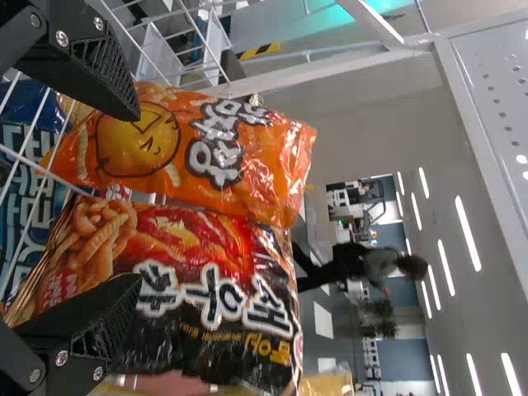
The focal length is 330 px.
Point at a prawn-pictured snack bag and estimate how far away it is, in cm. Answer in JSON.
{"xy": [217, 318], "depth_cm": 21.7}
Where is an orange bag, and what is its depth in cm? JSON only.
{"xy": [229, 157], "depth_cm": 28.4}
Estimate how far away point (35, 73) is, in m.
0.11
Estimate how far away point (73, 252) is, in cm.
22.6
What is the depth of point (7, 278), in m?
0.29
